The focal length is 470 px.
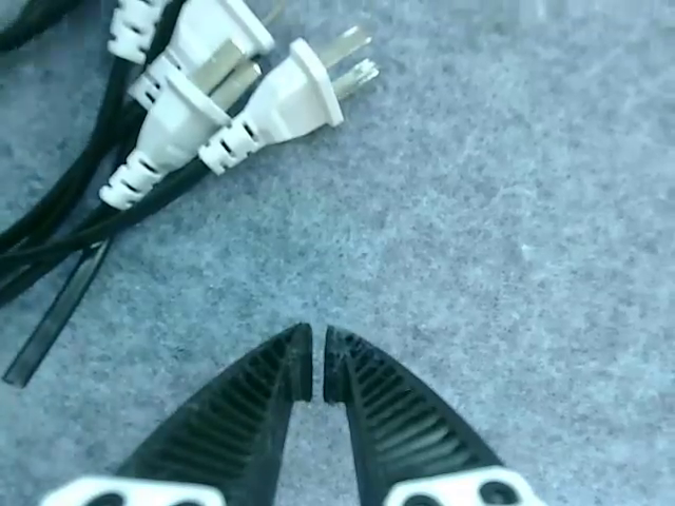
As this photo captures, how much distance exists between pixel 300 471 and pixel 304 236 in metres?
0.066

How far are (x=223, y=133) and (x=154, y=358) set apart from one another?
0.065 meters

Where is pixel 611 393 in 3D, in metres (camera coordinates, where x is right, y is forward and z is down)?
(0.077, 0.139, 0.041)

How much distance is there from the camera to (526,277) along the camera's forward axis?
0.137 metres

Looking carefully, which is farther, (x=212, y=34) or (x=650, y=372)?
(x=650, y=372)

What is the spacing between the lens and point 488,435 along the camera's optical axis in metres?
0.137

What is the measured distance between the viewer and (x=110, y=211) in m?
0.125

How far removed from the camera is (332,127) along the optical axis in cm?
13.4

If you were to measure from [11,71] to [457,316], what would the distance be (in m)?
0.142

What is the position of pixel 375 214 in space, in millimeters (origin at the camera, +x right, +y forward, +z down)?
(8, 135, -11)

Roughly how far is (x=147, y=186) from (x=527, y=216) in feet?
0.342

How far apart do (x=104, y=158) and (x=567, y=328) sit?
13.7 centimetres

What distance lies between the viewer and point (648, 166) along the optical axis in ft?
0.452

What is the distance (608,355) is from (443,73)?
0.309 ft

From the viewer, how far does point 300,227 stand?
0.134m

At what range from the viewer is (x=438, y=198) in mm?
135

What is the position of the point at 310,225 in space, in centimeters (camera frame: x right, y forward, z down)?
(-1.0, 13.4, -0.8)

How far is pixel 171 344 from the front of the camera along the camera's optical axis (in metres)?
0.133

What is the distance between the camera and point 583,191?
0.137 m
